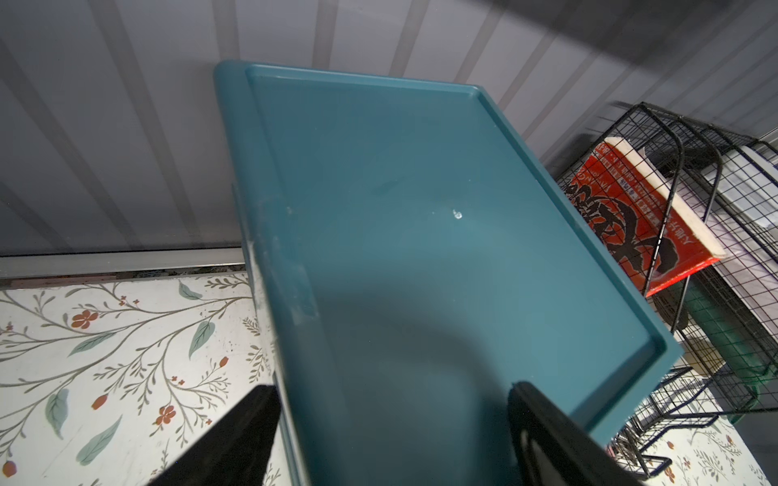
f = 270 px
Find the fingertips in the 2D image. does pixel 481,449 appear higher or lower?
lower
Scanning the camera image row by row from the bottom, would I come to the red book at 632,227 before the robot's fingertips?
no
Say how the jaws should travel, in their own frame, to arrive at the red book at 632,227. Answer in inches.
right by 10.0 in, down by 1.0 in, forward by 7.7 in
